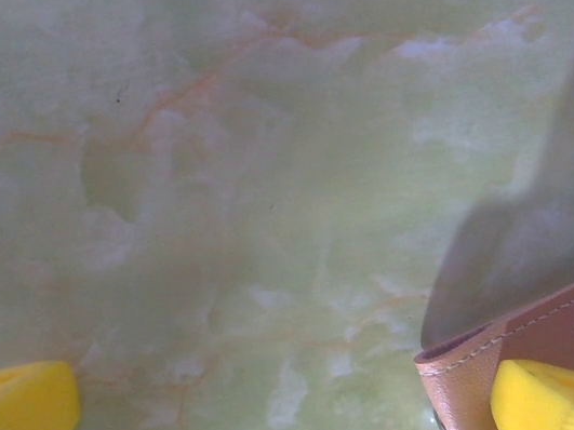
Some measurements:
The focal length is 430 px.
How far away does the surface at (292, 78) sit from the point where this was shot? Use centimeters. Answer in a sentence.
The surface at (292, 78) is at a depth of 10.5 cm.

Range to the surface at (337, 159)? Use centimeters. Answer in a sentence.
The depth of the surface at (337, 159) is 10.4 cm.

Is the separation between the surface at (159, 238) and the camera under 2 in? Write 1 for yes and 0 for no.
0

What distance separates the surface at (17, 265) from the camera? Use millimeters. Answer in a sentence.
The surface at (17, 265) lies at roughly 93 mm from the camera.

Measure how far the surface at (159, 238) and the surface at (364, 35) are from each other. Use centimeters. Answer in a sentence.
The distance from the surface at (159, 238) to the surface at (364, 35) is 7.2 cm.

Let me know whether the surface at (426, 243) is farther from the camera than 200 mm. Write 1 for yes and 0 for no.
0

